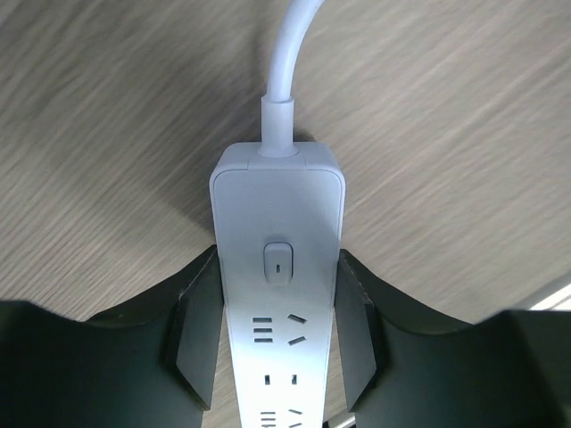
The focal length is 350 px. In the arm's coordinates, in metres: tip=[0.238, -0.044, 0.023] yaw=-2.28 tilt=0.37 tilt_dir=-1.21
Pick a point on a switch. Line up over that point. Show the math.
Switch: pixel (279, 261)
Spot straight below the gripper: (280, 255)
Error right in the picture ≈ -0.004 m
Error up in the picture ≈ 0.014 m
Picture right, in the arm's axes = (cos(yaw), sin(yaw)) = (cos(-2.28), sin(-2.28)) = (-0.651, -0.759)
Picture up, in the arm's axes = (-sin(yaw), cos(yaw)) = (0.759, -0.651)
Move = error right × picture right + error up × picture up = -0.004 × (-0.651, -0.759) + 0.014 × (0.759, -0.651) = (0.013, -0.006) m
Goal = tip + move = (0.238, -0.044) + (0.013, -0.006) = (0.251, -0.050) m
Distance to move = √(0.013² + (-0.006)²) = 0.014 m
Lined up already (within 0.02 m)? 0.014 < 0.02, so yes
